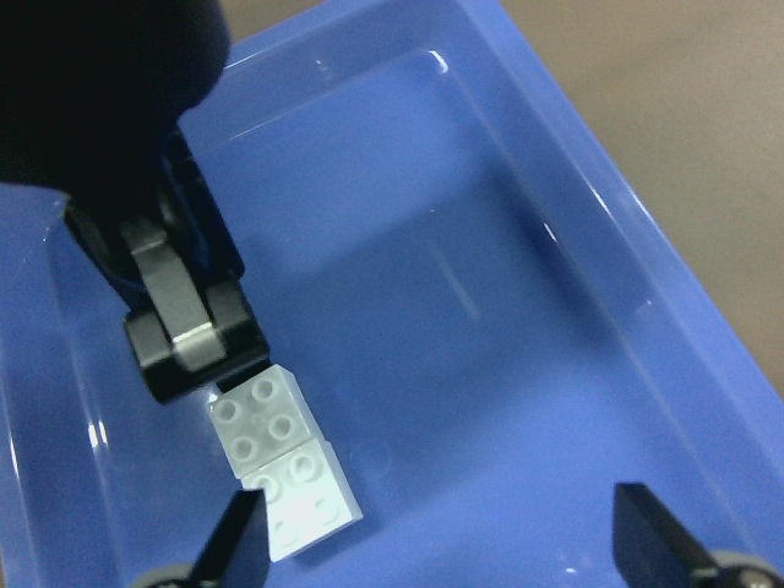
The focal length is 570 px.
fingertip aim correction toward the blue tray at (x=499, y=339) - 1.2 inches right, 1.2 inches up.
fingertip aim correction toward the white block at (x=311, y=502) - 1.7 inches left, 0.9 inches down.
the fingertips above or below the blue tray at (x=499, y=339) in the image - Below.
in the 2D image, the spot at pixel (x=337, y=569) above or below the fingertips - Below.
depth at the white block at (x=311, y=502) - 8.2 inches.
